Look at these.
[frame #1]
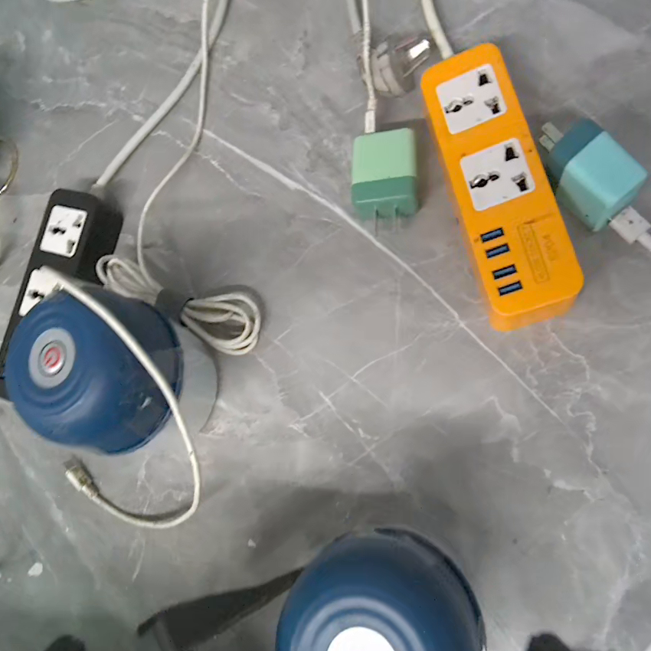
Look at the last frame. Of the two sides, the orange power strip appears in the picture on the right.
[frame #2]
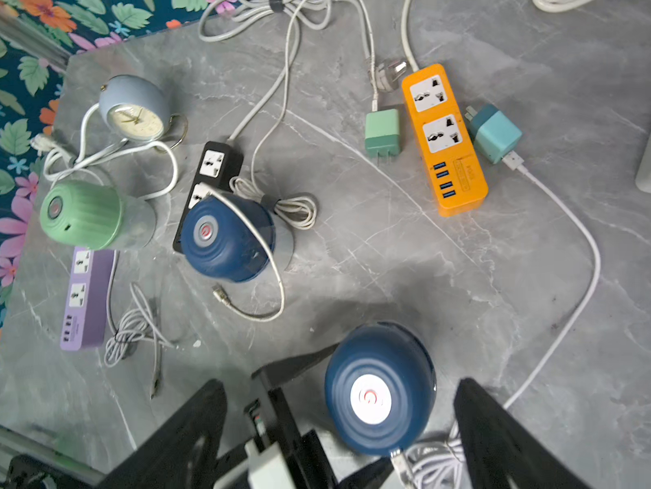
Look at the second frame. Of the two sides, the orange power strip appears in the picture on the right.
